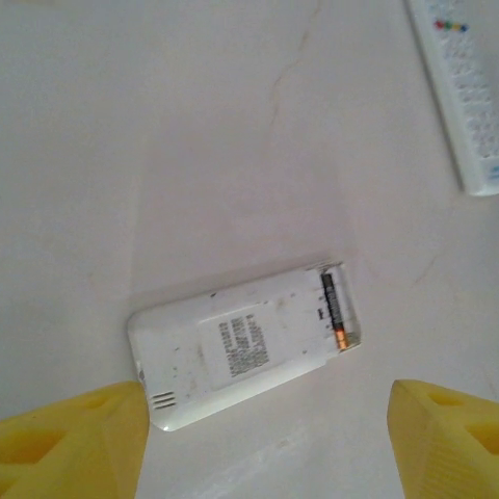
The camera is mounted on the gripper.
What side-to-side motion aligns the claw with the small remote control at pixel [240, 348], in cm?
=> 1.2 cm to the left
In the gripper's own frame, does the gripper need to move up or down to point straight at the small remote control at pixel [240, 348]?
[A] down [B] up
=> A
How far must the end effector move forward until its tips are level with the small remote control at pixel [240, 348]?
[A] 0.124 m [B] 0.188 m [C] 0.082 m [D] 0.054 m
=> C
